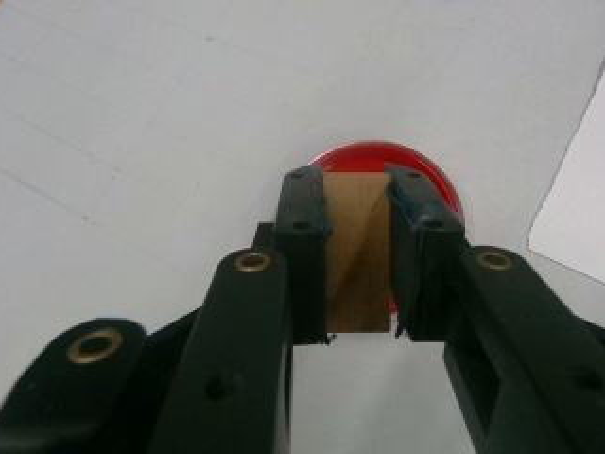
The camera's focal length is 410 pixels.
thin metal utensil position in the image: no thin metal utensil in view
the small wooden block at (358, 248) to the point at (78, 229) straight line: 0.174 metres
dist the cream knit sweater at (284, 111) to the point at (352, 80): no cream knit sweater in view
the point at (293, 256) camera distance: 0.078 metres
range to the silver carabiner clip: not found
